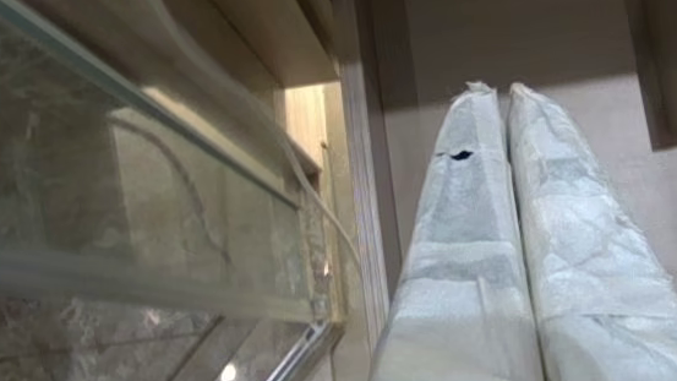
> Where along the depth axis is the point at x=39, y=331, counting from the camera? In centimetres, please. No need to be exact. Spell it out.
ninety-four centimetres
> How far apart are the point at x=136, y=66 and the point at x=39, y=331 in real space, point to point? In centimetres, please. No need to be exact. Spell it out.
fifty-five centimetres
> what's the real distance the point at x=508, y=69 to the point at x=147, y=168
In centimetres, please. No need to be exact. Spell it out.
thirty-four centimetres
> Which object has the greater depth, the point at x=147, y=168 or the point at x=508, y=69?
the point at x=508, y=69
